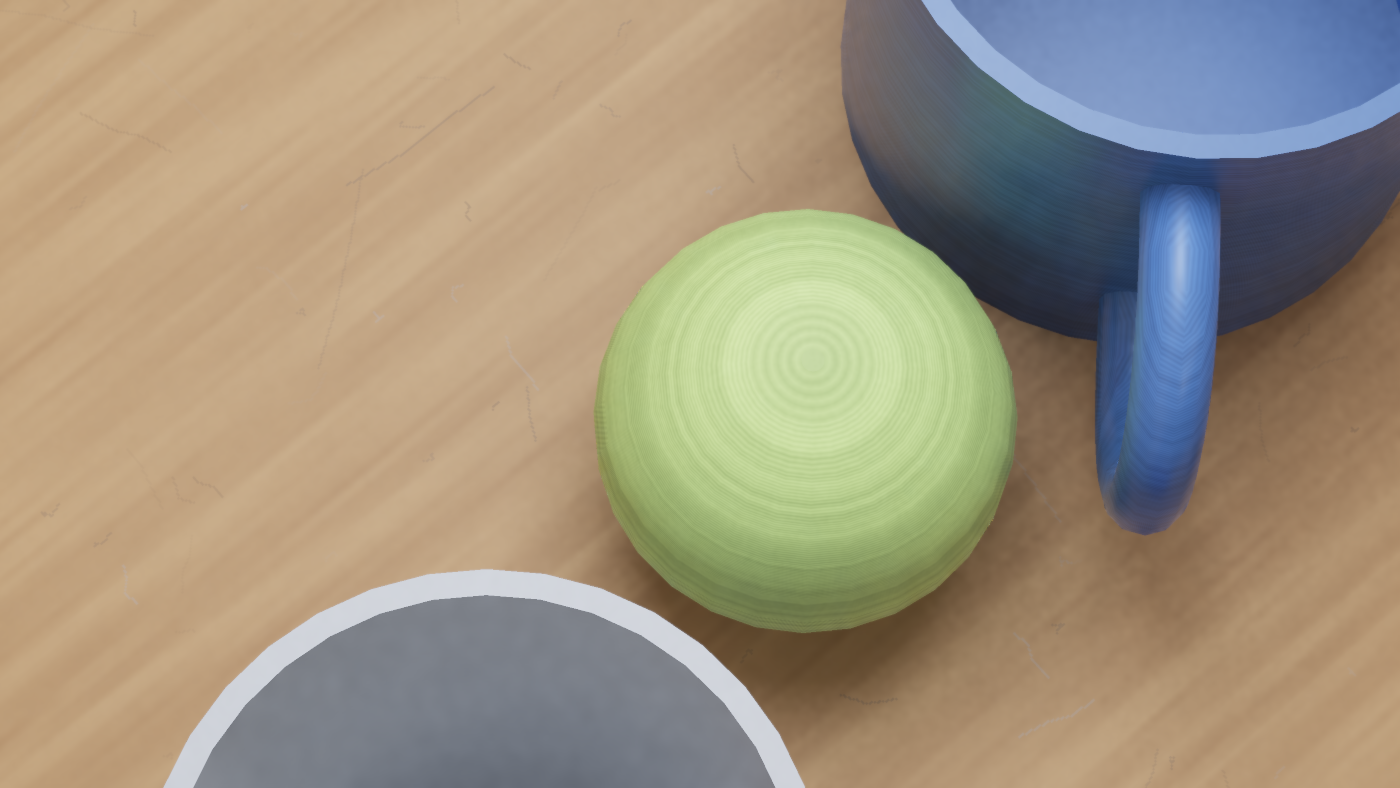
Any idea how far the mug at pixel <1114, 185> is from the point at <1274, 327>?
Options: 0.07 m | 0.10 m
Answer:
0.07 m
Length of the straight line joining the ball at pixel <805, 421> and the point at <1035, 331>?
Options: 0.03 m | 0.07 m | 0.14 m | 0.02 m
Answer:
0.07 m
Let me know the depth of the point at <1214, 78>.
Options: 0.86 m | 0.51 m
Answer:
0.51 m
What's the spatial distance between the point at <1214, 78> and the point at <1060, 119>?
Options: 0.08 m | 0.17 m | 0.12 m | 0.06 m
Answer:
0.08 m
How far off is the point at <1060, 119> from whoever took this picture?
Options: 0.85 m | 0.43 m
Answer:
0.43 m
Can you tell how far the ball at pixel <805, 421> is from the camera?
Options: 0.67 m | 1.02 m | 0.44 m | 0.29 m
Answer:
0.44 m
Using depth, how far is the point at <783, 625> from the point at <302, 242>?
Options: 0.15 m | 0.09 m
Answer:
0.09 m
